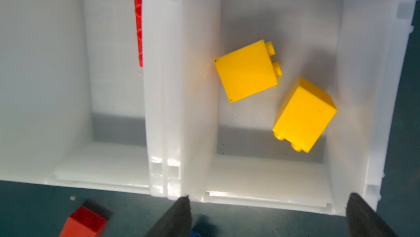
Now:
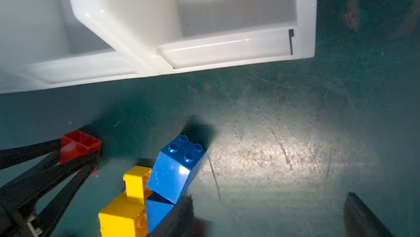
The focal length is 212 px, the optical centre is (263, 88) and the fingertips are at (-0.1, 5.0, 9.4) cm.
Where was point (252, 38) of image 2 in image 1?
[294, 201]
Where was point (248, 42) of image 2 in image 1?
[290, 202]
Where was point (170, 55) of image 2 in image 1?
[214, 197]
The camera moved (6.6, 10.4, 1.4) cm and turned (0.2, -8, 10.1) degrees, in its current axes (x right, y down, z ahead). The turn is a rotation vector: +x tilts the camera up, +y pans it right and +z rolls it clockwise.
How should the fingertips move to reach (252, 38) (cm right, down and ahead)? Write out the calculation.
In image 1: (294, 201)
Lens distortion: small
Without the rotation = (294, 201) rotated by (-0.2, 8, -10.1) degrees = (346, 196)
Shift in y = 196 - 38 = 158 px
Pixels from centre = 196 - 88 = 108 px
Depth = (focal length * move down - pixels from centre * move ahead) / shift = (212 * 10.4 - 108 * 1.4) / 158 = (2204.8 - 151.2) / 158 = 2053.6 / 158 = 13.0 cm
Right of the camera ~ -0.7 cm
Down from the camera ~ -2.9 cm
From the fingertips = (right, down, depth) - fingertips = (-0.7, -2.9, 13.0) - (-0.1, 5.0, 9.4) = (-0.6, -7.9, 3.6) cm
Would the fingertips close on that exact spot? no
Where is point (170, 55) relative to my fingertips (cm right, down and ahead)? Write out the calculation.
In image 1: (214, 197)
Lens distortion: small
Without the rotation = (214, 197) rotated by (-0.2, 8, -10.1) degrees = (264, 200)
Shift in y = 200 - 55 = 145 px
Pixels from centre = 200 - 88 = 112 px
Depth = (focal length * move down - pixels from centre * move ahead) / shift = (212 * 10.4 - 112 * 1.4) / 145 = (2204.8 - 156.8) / 145 = 2048 / 145 = 14.1 cm
Right of the camera = (x - centre x) * depth / focal length = (170 - 263) * 14.1 / 212 = -6.2 cm
Down from the camera = (y - centre y) * depth / focal length = (55 - 88) * 14.1 / 212 = -2.2 cm
From the fingertips = (right, down, depth) - fingertips = (-6.2, -2.2, 14.1) - (-0.1, 5.0, 9.4) = (-6.1, -7.2, 4.7) cm
Would the fingertips close on that exact spot? no
